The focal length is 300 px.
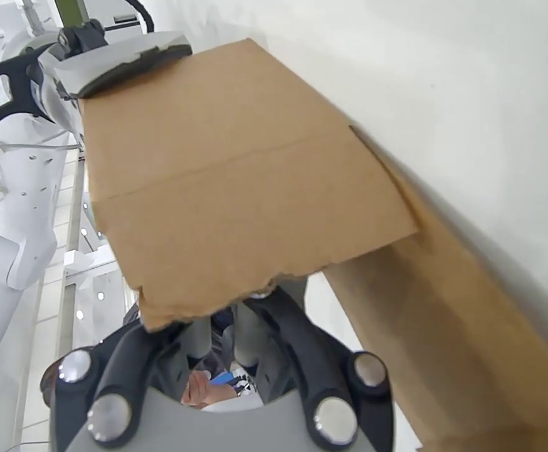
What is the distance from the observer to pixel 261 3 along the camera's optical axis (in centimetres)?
11.3

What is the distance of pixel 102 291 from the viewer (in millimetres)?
5690

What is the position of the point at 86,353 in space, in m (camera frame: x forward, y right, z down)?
(0.066, -0.045, 0.031)

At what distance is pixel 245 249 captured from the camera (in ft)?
0.246

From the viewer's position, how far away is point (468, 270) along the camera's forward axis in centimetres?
7.0

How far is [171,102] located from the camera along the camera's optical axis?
106 mm

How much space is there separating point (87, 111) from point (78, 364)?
9.4 centimetres

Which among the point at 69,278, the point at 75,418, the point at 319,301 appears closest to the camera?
the point at 75,418

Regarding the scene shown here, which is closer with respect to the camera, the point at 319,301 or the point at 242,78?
the point at 242,78

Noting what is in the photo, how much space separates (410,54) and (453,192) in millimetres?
32

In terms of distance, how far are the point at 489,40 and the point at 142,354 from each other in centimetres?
9.0

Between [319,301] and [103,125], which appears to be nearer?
[103,125]

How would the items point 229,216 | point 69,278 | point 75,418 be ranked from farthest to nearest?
1. point 69,278
2. point 229,216
3. point 75,418

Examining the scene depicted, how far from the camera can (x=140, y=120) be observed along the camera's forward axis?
0.101 m

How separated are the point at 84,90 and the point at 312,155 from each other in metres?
0.096

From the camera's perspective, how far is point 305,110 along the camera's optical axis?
9.9 cm

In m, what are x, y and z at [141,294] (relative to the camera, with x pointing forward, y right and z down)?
(0.069, -0.032, 0.017)

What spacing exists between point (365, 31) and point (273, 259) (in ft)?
0.202

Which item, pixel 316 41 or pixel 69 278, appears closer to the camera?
pixel 316 41

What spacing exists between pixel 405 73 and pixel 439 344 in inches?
2.77

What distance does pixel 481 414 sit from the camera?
0.254ft

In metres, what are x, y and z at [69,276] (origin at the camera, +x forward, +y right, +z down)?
(5.541, -4.136, 1.034)

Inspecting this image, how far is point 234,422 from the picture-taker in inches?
2.26
